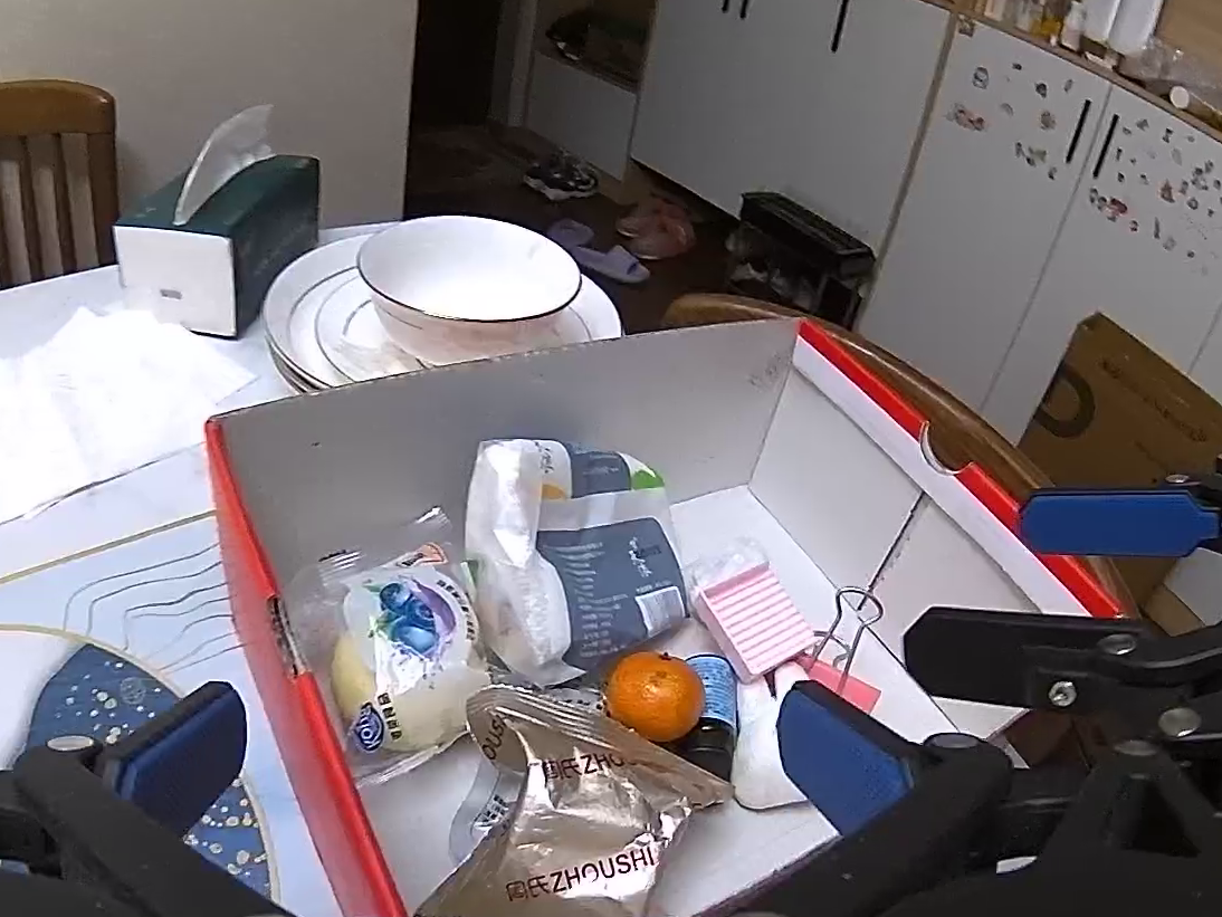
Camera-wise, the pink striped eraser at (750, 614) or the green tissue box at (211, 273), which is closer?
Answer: pink striped eraser
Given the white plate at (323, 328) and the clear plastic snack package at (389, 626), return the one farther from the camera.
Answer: white plate
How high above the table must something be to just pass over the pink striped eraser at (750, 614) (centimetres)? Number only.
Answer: 3.6
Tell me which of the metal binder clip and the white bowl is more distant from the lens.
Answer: white bowl
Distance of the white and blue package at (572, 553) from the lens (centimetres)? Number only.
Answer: 32.8
